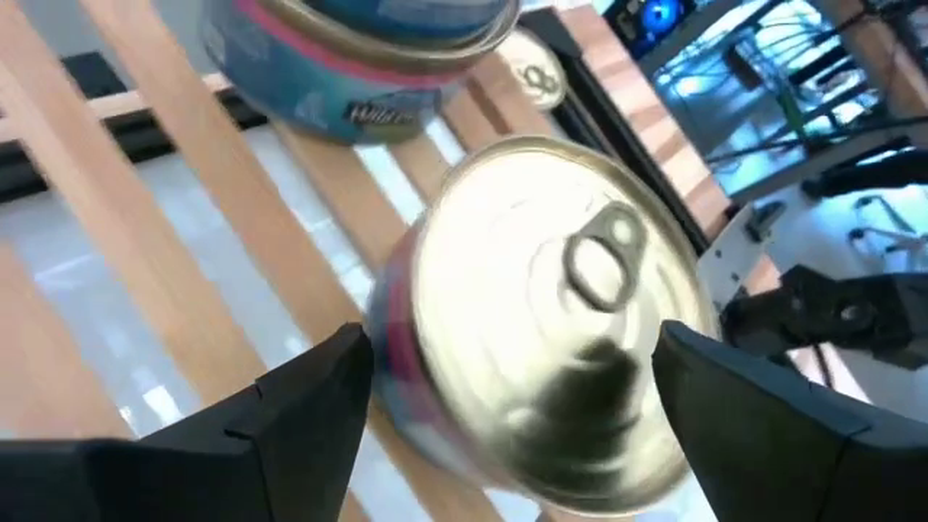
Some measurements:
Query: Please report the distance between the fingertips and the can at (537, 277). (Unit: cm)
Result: About 1.9 centimeters.
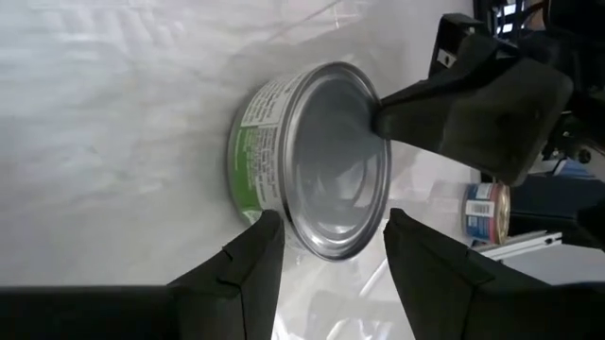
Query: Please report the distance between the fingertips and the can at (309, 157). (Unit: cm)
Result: About 2.8 centimeters.
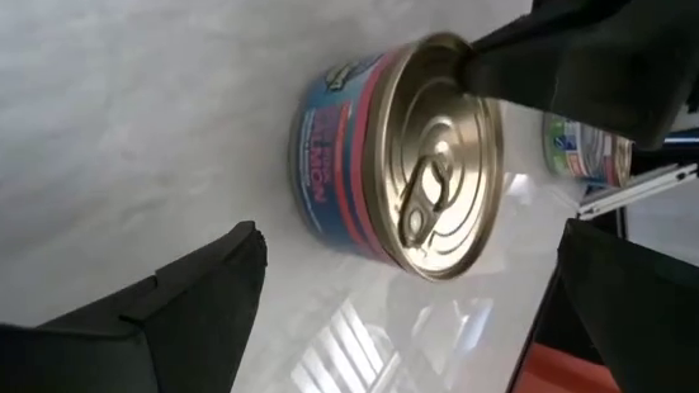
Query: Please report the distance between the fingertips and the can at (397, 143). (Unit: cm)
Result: About 2.9 centimeters.
